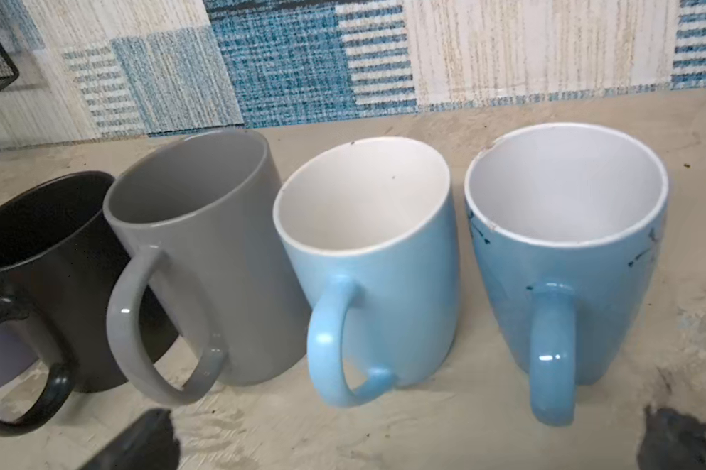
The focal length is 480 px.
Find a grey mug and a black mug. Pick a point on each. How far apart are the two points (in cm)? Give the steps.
Grey mug: at (244, 273), depth: about 23.2 cm
Black mug: at (50, 276), depth: about 24.0 cm
Offset across the image: about 10.0 cm
Depth offset = 24.0 - 23.2 = 0.8 cm
Straight-line distance = sqrt(offset across the image^2 + depth offset^2) = sqrt(10.0^2 + 0.8^2) = 10.0 cm
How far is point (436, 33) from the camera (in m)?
0.486
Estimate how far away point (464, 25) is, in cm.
47.8
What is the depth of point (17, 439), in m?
0.269
